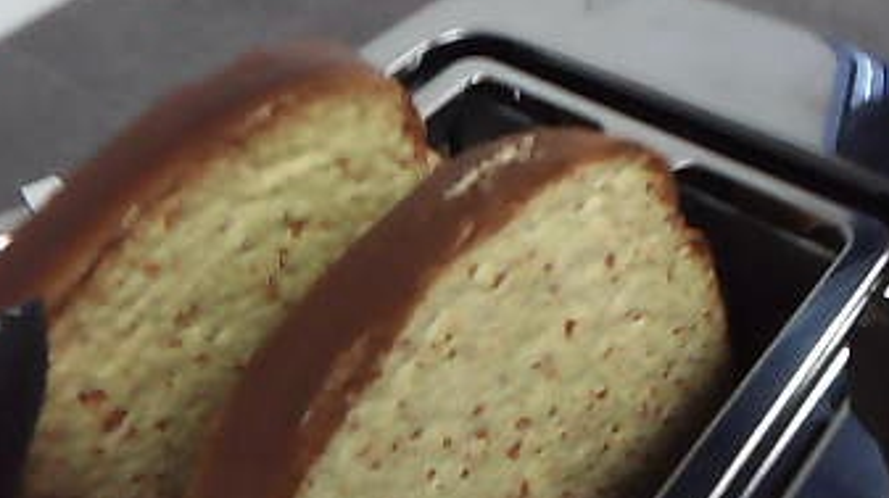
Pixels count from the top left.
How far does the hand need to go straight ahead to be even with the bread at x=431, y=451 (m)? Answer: About 0.027 m along the axis.
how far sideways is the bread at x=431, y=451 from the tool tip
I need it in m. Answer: Maybe 0.003 m to the left.
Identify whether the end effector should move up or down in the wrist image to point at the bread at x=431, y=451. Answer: Down, in the image.
